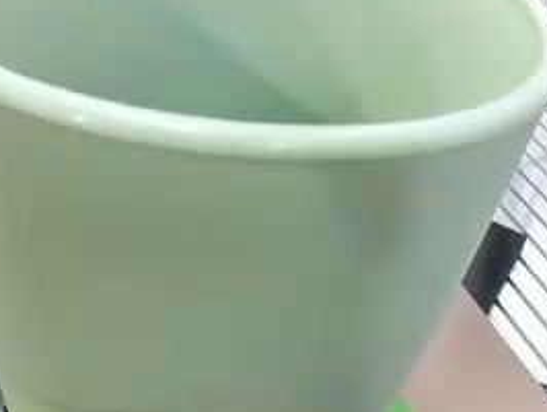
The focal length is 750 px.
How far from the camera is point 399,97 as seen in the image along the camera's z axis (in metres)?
0.113

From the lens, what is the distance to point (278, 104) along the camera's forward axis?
4.95 inches

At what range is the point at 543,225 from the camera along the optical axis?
79.3 cm

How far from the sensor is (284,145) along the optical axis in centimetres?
5.8

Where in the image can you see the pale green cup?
(225, 231)

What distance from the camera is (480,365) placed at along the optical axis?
48.6cm

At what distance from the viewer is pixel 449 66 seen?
0.104 m
